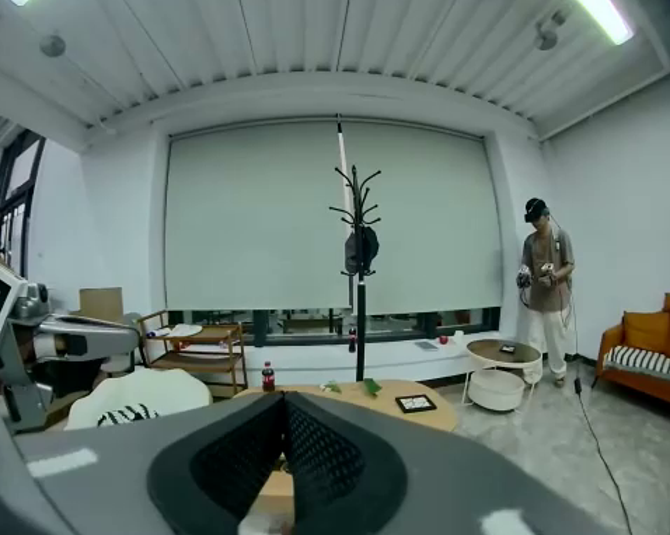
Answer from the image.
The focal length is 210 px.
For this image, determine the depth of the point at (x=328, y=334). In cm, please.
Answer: Roughly 188.3 centimetres.
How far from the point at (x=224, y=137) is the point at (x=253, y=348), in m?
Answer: Around 1.966 metres, point to point.
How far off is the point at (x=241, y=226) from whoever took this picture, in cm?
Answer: 164.5 centimetres or so.
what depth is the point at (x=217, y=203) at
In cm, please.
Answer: Estimated at 161.6 centimetres.
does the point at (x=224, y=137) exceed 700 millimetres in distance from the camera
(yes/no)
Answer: Yes
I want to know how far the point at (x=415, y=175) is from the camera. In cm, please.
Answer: Looks like 189.7 centimetres.
